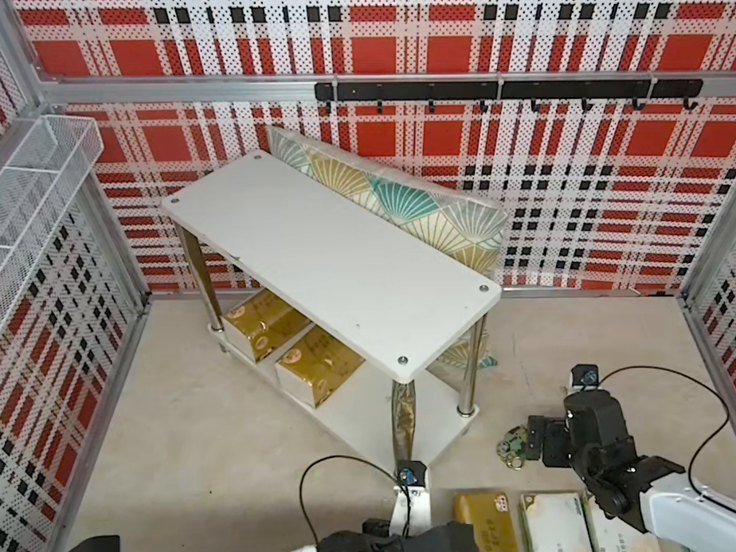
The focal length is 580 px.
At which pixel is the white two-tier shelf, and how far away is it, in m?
(363, 328), 0.717 m
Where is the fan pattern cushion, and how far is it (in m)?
(474, 236), 0.811 m
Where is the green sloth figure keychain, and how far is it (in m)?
(513, 449), 0.981 m
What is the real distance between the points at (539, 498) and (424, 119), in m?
0.644
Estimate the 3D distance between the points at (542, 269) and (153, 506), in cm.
89.3
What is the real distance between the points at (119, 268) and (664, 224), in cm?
109.2
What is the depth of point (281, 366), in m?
0.947
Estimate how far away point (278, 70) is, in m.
0.911
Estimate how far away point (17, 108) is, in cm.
89.1
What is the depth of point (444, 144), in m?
1.027
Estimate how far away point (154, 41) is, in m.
0.872
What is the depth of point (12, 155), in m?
0.820
